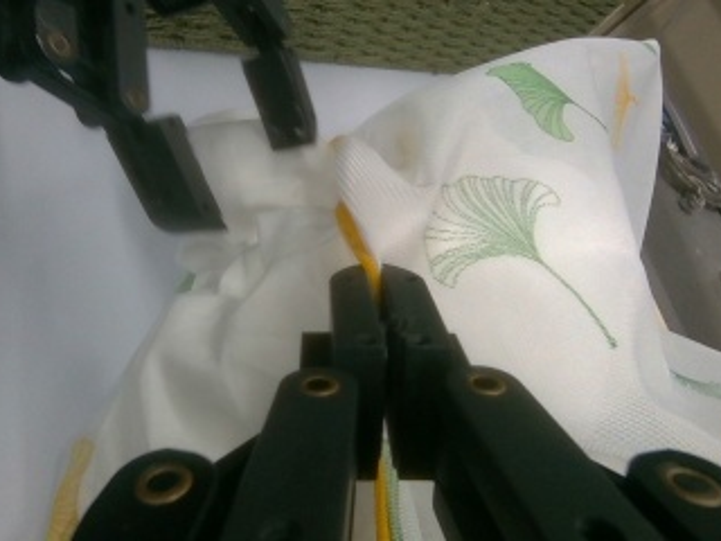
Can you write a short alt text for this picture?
A black robot gripper pinches the yellow edge of a white cloth with a green leaf print, while a second gripper hovers nearby.
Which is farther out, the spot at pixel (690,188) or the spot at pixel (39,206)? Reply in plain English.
Between the spot at pixel (39,206) and the spot at pixel (690,188), the one that lies farther from the camera is the spot at pixel (690,188).
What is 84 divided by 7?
84 divided by 7 is 12.
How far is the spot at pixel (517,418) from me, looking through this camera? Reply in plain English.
Along the camera's viewing axis, the spot at pixel (517,418) is 6.4cm out.
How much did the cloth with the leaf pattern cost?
I can't tell what the cloth cost from a photo.
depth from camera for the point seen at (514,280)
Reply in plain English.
The photo places the point seen at (514,280) at a depth of 17.0cm.
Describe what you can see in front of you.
My black gripper is closed on the yellow edge of a white cloth printed with green leaves. Another black gripper is at the upper left, near the same cloth. The cloth is bunched up on a pale surface, with a dark green textured material along the top.
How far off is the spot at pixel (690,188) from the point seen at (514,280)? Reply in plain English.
As the crow flies, the point seen at (514,280) to the spot at pixel (690,188) is 198.8cm.
